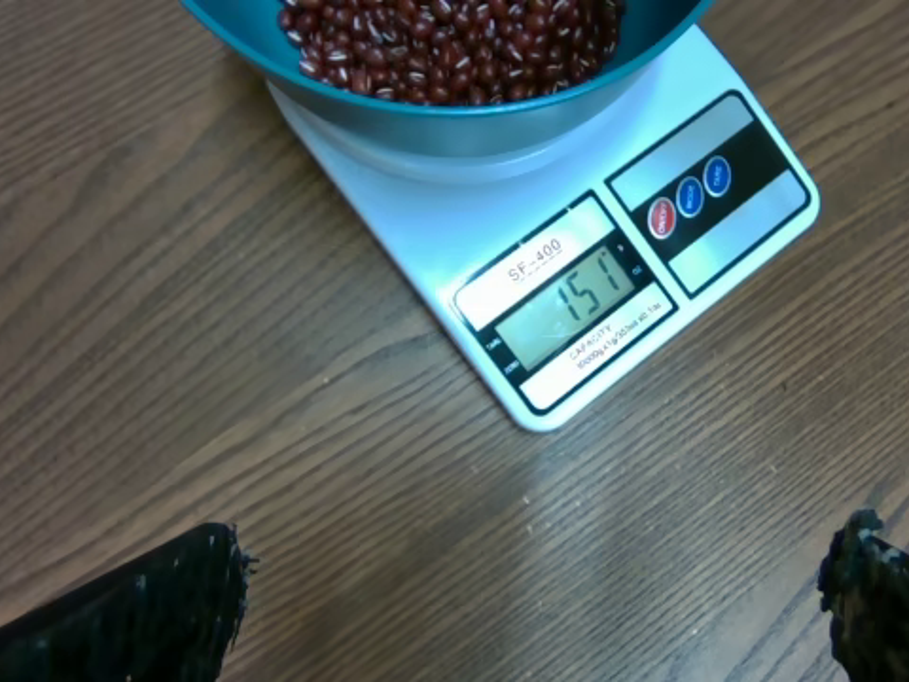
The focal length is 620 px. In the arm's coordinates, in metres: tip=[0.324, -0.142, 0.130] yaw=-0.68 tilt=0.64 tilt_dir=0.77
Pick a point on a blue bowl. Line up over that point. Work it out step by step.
Blue bowl: pixel (438, 131)
Going straight down, the gripper lands at: (510, 496)
Offset right in the image ≈ -0.022 m
Offset up in the image ≈ 0.098 m
Image right, in the arm's axes = (cos(yaw), sin(yaw)) = (cos(-0.68), sin(-0.68)) = (0.778, -0.629)
Image up, in the arm's axes = (-sin(yaw), cos(yaw)) = (0.629, 0.778)
Move = offset right · image right + offset up · image up = -0.022 · (0.778, -0.629) + 0.098 · (0.629, 0.778) = (0.045, 0.090) m
Target = tip + move = (0.324, -0.142) + (0.045, 0.090) = (0.369, -0.052) m
Distance to move = √(0.045² + 0.090²) = 0.101 m
Lined up to begin with (within 0.02 m)? 0.101 ≥ 0.02, so no
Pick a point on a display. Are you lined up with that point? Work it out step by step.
Display: pixel (593, 285)
Going straight down, the gripper lands at: (510, 496)
Offset right in the image ≈ 0.029 m
Offset up in the image ≈ 0.077 m
Image right, in the arm's axes = (cos(yaw), sin(yaw)) = (cos(-0.68), sin(-0.68)) = (0.778, -0.629)
Image up, in the arm's axes = (-sin(yaw), cos(yaw)) = (0.629, 0.778)
Move = offset right · image right + offset up · image up = 0.029 · (0.778, -0.629) + 0.077 · (0.629, 0.778) = (0.071, 0.042) m
Target = tip + move = (0.324, -0.142) + (0.071, 0.042) = (0.395, -0.100) m
Distance to move = √(0.071² + 0.042²) = 0.082 m
Lined up (within 0.02 m)? 0.082 ≥ 0.02, so no
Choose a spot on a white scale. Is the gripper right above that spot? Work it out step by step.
White scale: pixel (569, 245)
Going straight down, the gripper lands at: (510, 496)
Offset right in the image ≈ 0.020 m
Offset up in the image ≈ 0.092 m
Image right, in the arm's axes = (cos(yaw), sin(yaw)) = (cos(-0.68), sin(-0.68)) = (0.778, -0.629)
Image up, in the arm's axes = (-sin(yaw), cos(yaw)) = (0.629, 0.778)
Move = offset right · image right + offset up · image up = 0.020 · (0.778, -0.629) + 0.092 · (0.629, 0.778) = (0.073, 0.059) m
Target = tip + move = (0.324, -0.142) + (0.073, 0.059) = (0.397, -0.083) m
Distance to move = √(0.073² + 0.059²) = 0.094 m
Lined up (within 0.02 m)? 0.094 ≥ 0.02, so no
